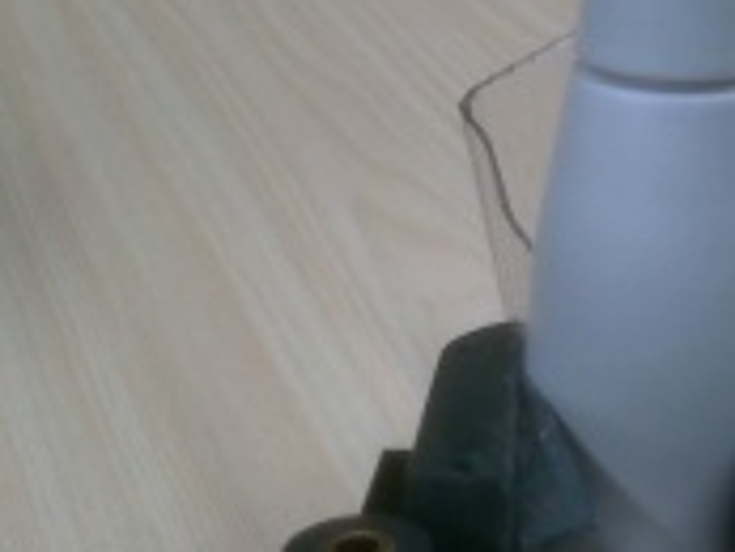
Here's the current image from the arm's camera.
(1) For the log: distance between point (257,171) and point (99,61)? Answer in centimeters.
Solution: I'd say 10.5 cm.
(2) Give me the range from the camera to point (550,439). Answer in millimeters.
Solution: That's 86 mm.
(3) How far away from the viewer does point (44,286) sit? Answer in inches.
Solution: Maybe 13.5 in.
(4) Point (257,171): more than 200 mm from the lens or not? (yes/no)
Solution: yes
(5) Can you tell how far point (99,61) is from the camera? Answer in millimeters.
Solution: It's roughly 421 mm from the lens.
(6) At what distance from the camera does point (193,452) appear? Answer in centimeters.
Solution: 28.9 cm, roughly.
